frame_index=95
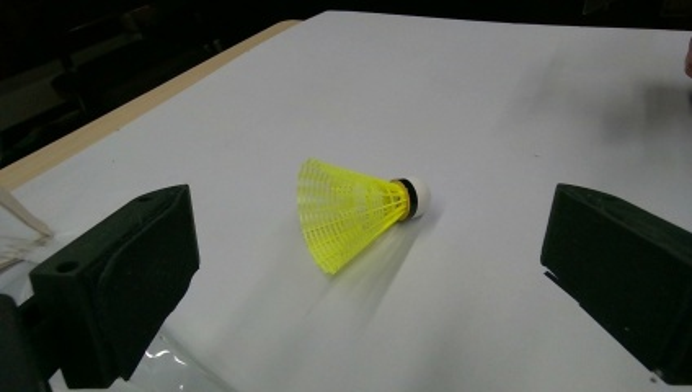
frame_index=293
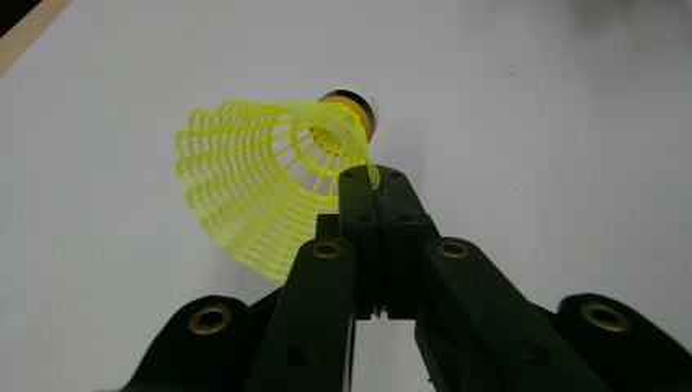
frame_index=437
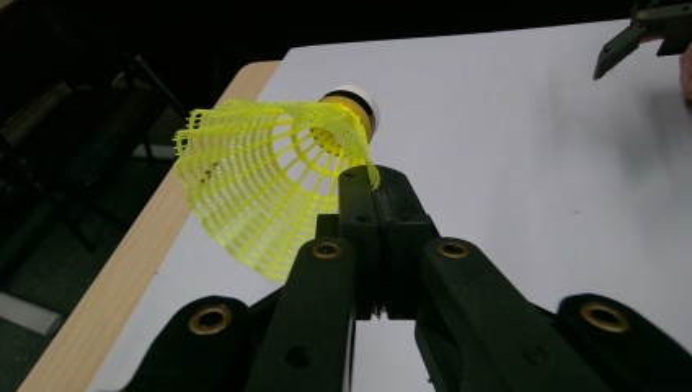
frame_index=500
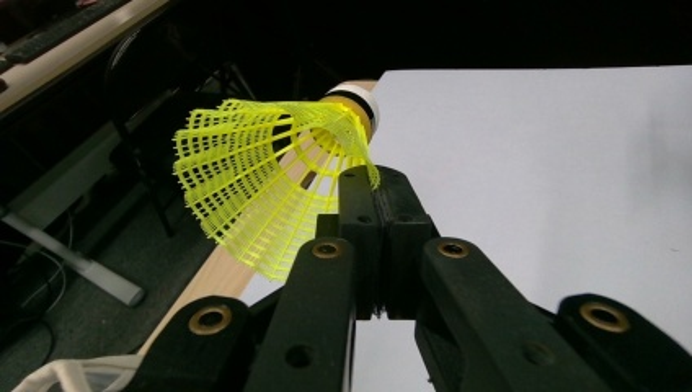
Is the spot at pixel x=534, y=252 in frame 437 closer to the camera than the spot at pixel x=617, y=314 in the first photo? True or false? false
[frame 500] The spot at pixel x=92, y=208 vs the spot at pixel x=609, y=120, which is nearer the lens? spot at pixel x=609, y=120
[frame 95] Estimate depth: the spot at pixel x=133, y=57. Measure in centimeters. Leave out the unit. 115.6
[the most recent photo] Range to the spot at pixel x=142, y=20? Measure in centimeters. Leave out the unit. 106.9
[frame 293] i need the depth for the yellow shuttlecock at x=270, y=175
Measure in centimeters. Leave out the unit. 15.0
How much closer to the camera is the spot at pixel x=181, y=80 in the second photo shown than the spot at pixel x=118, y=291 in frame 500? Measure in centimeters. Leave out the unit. 107.3
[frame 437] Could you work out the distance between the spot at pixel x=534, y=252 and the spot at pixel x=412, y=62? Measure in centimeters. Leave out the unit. 29.7
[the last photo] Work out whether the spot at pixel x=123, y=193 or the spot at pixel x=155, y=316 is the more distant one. spot at pixel x=123, y=193
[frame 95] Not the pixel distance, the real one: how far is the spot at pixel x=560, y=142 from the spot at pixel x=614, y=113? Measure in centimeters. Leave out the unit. 7.0
